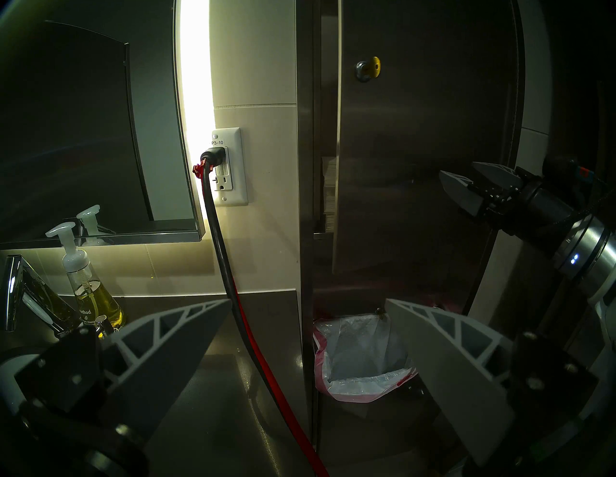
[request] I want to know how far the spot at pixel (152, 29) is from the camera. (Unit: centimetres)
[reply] Roughly 22 centimetres.
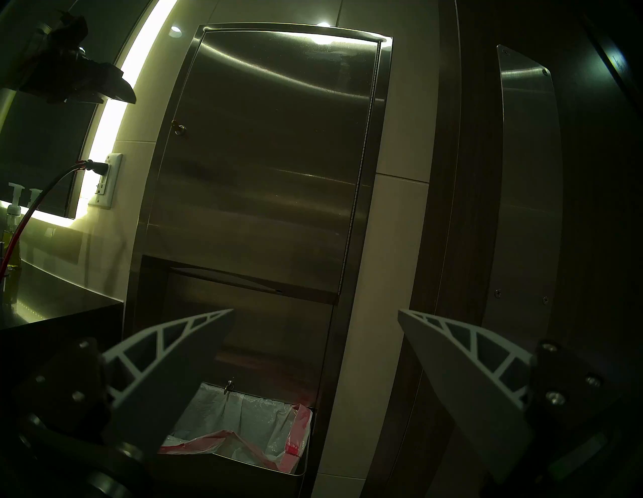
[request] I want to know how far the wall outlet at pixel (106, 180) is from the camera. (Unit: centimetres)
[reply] Roughly 45 centimetres.
